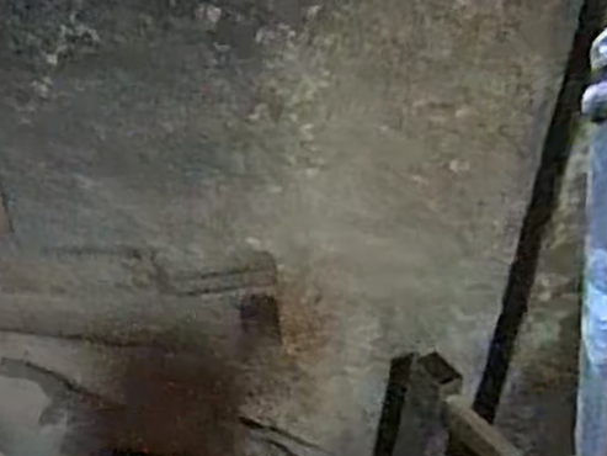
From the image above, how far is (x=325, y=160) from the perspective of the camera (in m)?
1.252

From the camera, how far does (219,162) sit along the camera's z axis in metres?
1.234

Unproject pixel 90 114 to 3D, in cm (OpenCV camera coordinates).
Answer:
(-28.2, -15.0, 118.1)

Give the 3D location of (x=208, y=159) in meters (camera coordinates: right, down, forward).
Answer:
(-0.131, -0.092, 1.230)

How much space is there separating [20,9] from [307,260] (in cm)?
53.8

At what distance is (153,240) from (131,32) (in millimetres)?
315

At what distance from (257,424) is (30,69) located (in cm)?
73.2

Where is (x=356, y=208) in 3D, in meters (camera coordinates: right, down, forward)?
(0.070, -0.026, 1.298)

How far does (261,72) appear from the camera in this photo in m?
1.154

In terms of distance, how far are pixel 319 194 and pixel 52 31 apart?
0.423 m

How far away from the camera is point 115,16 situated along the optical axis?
43.78 inches

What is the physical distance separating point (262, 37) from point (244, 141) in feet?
0.504

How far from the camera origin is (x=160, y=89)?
1.159 m

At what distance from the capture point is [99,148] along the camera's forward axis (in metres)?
1.206

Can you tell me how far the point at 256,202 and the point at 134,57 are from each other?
0.911ft

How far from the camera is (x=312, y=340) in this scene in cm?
145.7

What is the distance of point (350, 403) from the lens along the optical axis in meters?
1.542

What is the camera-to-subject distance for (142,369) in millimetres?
1363
